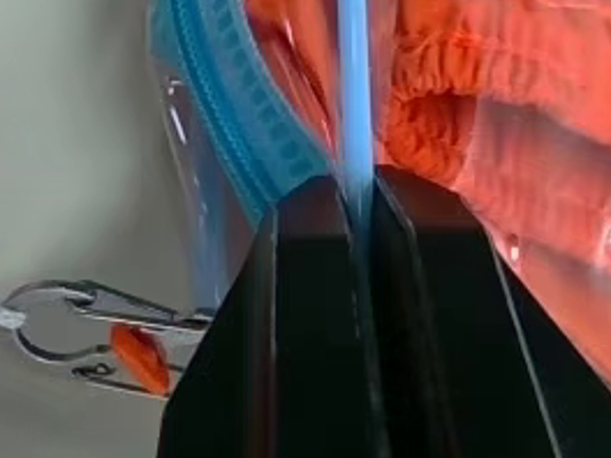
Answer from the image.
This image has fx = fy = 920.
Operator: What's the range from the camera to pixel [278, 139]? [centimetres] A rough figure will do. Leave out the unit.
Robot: 10
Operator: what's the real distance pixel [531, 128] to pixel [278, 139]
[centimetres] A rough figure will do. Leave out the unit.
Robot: 4
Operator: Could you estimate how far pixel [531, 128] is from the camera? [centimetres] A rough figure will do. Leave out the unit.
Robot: 12
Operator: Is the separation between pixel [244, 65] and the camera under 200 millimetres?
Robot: yes
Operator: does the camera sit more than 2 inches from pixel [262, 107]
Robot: yes
